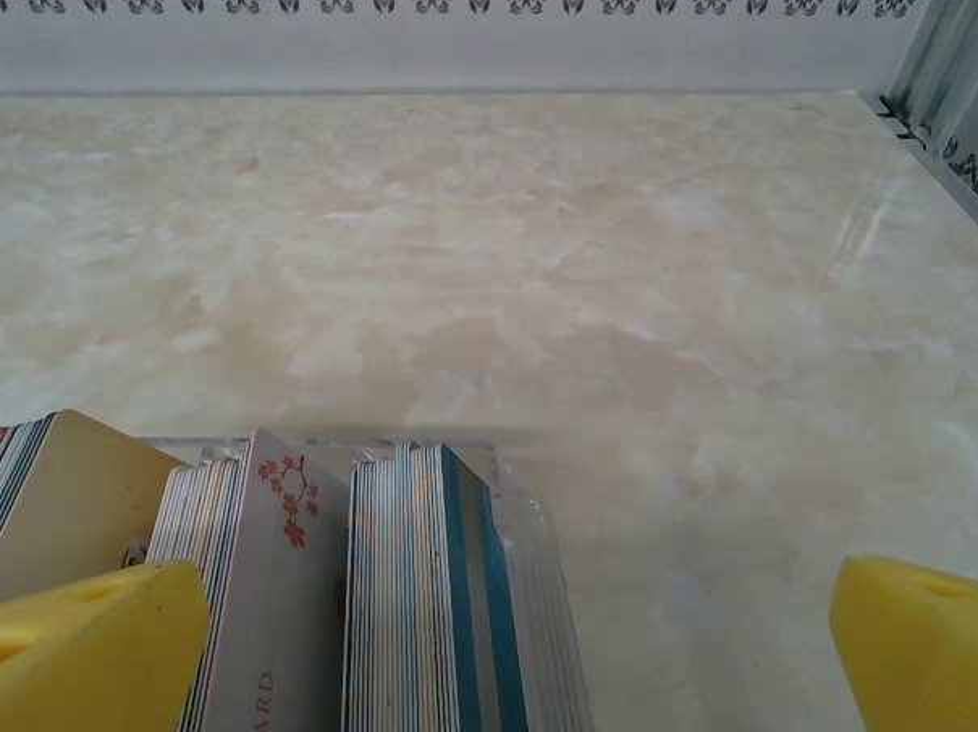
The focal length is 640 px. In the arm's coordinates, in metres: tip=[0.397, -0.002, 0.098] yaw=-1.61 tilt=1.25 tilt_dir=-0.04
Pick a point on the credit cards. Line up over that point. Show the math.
Credit cards: pixel (403, 587)
Spot straight below the gripper: (520, 688)
Gap right in the picture ≈ -0.023 m
Gap up in the picture ≈ 0.016 m
Picture right, in the arm's axes = (cos(yaw), sin(yaw)) = (cos(-1.61), sin(-1.61)) = (-0.039, -0.999)
Picture up, in the arm's axes = (-sin(yaw), cos(yaw)) = (0.999, -0.039)
Move = gap right × picture right + gap up × picture up = -0.023 × (-0.039, -0.999) + 0.016 × (0.999, -0.039) = (0.017, 0.022) m
New position = tip + move = (0.397, -0.002) + (0.017, 0.022) = (0.414, 0.020) m
Length of the move = √(0.017² + 0.022²) = 0.028 m
Lined up before the move (within 0.02 m)? 0.028 ≥ 0.02, so no
